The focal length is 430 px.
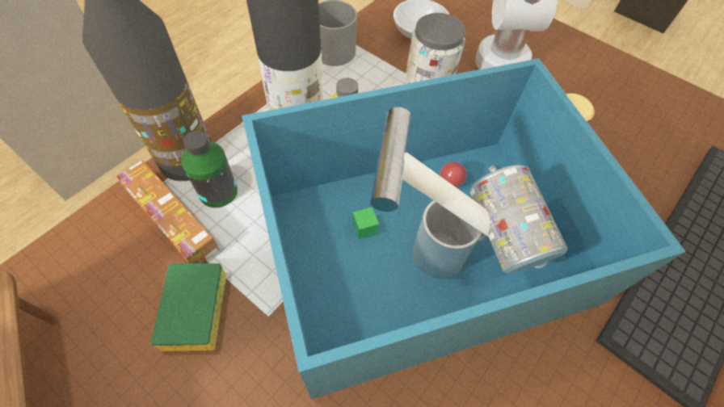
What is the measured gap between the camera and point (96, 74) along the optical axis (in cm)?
151.8

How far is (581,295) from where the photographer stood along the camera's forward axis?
0.47 metres

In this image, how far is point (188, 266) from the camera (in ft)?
1.81

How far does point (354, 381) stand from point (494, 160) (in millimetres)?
411

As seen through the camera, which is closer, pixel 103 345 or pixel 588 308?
pixel 103 345

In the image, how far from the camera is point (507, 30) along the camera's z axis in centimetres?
74.1

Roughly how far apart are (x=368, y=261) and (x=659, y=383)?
38.4cm

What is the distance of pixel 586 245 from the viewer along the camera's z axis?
0.57 m

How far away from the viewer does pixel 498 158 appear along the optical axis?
27.74 inches

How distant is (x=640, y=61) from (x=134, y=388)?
3.331ft

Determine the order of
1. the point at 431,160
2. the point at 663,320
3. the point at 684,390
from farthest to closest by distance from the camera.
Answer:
the point at 431,160, the point at 663,320, the point at 684,390

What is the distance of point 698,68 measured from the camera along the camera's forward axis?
7.522 feet

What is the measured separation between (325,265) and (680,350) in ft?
1.52

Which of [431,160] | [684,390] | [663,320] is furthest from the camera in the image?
[431,160]

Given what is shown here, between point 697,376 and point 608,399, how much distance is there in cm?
11.3

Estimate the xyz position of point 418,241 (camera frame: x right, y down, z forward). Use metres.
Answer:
(0.074, 0.049, 0.560)

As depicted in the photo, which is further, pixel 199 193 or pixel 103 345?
pixel 199 193

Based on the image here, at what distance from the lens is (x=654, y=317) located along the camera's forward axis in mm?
560

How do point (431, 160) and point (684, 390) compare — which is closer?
point (684, 390)

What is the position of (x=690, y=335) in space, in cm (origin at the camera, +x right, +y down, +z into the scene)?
(42.1, 16.9, 55.3)

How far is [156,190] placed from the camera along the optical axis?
60.5cm

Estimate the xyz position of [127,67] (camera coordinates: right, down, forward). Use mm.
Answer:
(-258, -150, 474)

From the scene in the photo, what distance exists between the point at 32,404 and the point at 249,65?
1.92 meters
